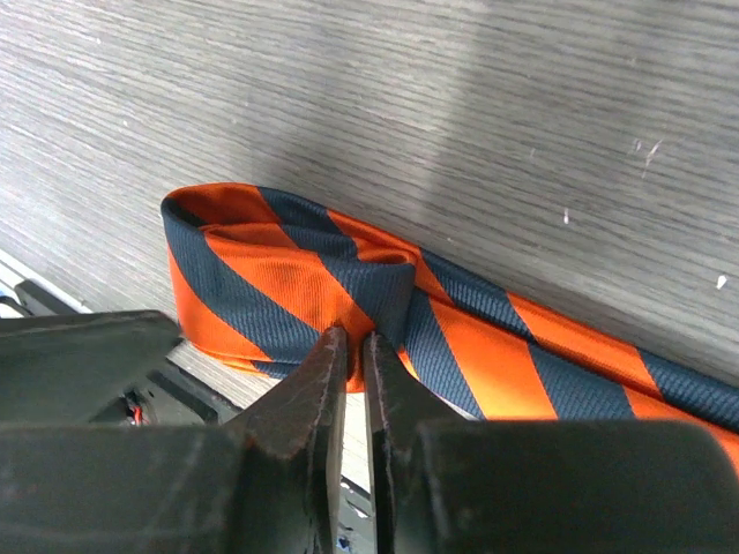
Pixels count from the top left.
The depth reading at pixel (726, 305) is 4.3 inches.
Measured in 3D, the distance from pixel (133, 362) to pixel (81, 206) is 6.2 inches.
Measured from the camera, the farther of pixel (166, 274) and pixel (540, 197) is pixel (166, 274).
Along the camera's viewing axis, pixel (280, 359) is 5.8 inches out.
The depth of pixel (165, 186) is 8.1 inches.
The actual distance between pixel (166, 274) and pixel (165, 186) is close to 2.1 inches.
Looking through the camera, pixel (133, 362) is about 5.4 inches away.
